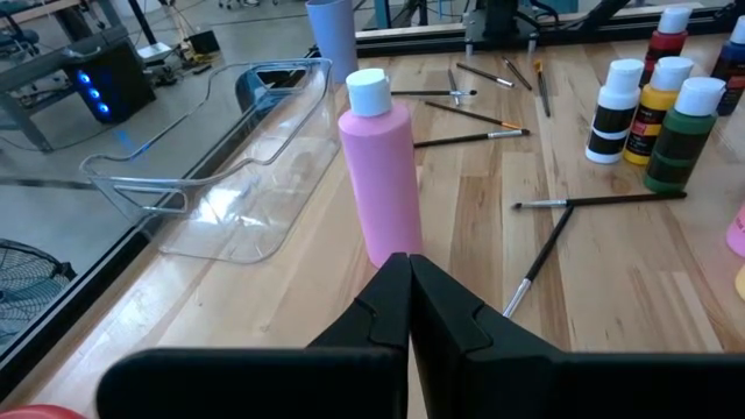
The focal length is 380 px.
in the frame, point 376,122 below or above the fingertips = above
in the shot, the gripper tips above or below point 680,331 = above
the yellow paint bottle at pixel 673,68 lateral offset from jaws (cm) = 24.8 right
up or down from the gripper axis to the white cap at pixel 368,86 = up
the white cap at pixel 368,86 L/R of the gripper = left
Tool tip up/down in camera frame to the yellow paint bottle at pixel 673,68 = up
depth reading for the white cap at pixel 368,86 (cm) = 23.0
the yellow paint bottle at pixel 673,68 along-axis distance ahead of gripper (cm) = 25.1
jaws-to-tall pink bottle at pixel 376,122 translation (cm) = 1.0 left, then 2.7 up, then 15.3 forward
